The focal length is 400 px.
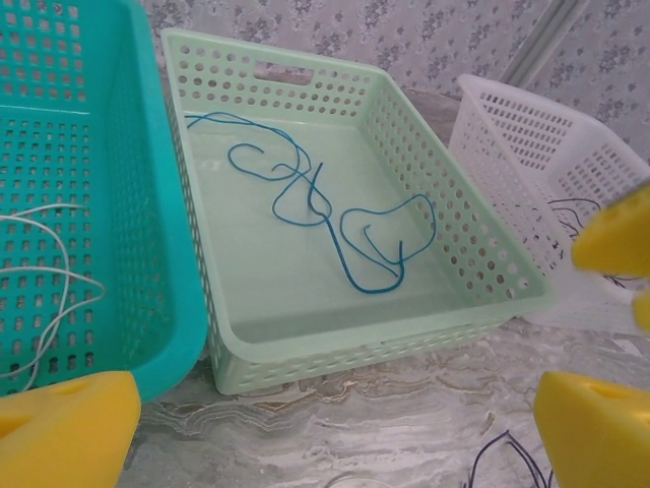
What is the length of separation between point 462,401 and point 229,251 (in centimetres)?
22.0

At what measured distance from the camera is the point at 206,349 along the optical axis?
0.268 m

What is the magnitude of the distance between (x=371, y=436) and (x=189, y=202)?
195 mm

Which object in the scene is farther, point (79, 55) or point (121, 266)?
point (79, 55)

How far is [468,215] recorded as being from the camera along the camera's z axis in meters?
0.368

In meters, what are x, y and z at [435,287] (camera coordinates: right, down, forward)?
(0.100, 0.040, 0.380)

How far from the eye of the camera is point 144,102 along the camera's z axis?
246mm

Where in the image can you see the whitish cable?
[67, 264]

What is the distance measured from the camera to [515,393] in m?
0.333

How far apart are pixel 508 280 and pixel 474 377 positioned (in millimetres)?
86

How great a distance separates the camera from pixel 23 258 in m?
0.260

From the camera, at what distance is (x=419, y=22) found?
631 millimetres

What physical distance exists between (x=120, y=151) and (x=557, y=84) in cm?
78.0

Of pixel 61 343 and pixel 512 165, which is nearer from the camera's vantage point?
pixel 61 343

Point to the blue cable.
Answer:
(323, 208)

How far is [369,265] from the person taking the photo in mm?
369

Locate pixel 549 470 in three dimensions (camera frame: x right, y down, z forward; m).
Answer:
(0.166, 0.170, 0.297)

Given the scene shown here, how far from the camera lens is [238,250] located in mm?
328

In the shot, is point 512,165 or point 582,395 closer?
point 582,395
